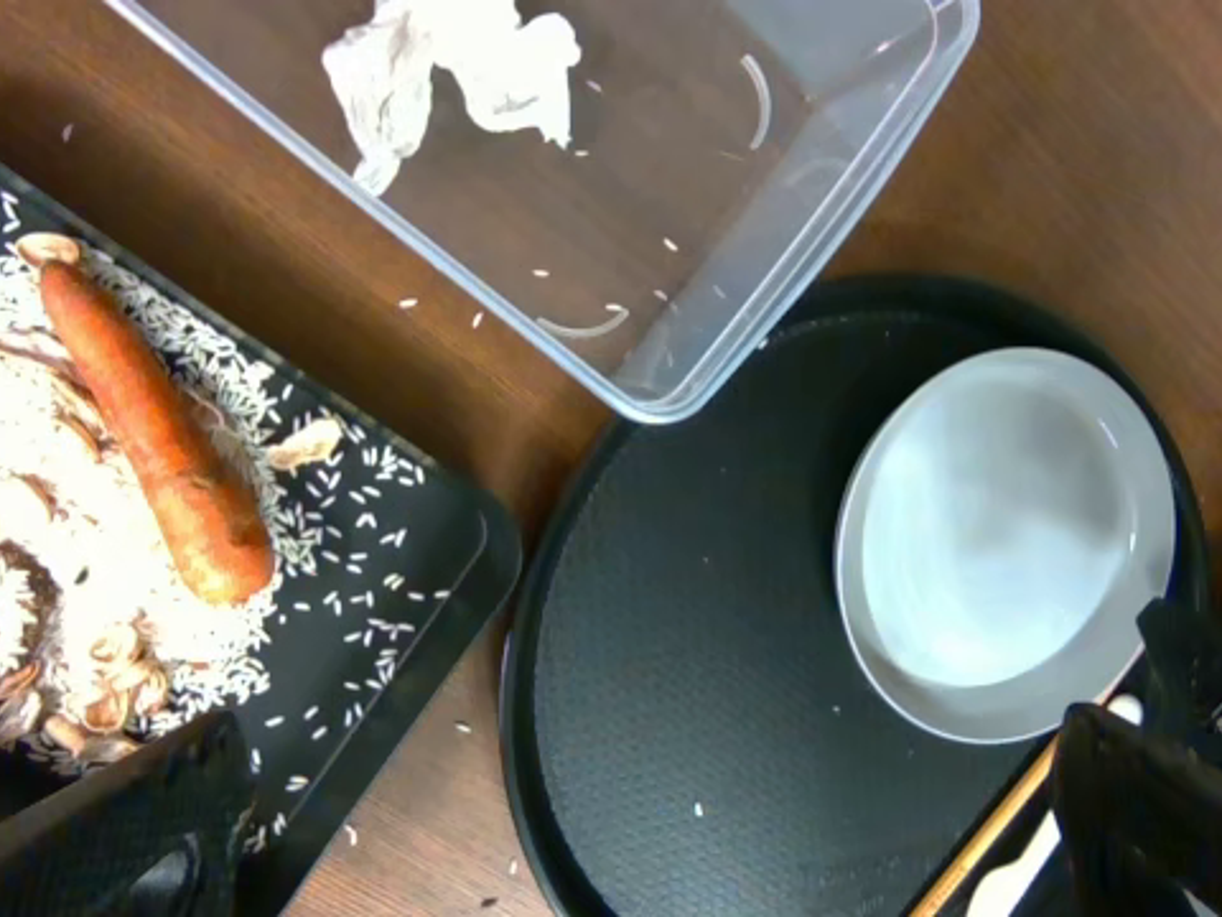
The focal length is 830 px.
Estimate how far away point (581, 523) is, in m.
0.34
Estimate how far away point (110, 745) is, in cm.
29.9
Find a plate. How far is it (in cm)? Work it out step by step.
Position in the image: (1009, 518)
Endpoints: (925, 726), (1081, 363)
Apparent size = √((1081 - 925)² + (726 - 363)²) = 395 px
Physical size ≈ 18.6 cm
Depth = focal length × physical size / apparent size = 830 × 18.6 / 395 = 39.1 cm
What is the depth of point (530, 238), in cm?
32.8
